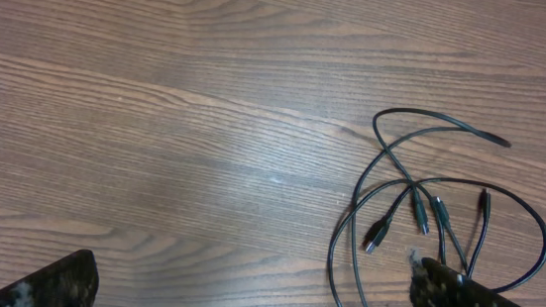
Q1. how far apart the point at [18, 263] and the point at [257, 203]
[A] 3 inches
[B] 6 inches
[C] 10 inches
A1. [C]

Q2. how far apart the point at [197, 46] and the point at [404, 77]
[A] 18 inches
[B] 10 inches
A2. [B]

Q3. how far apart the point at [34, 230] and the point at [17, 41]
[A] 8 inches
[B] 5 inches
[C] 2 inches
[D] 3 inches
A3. [A]

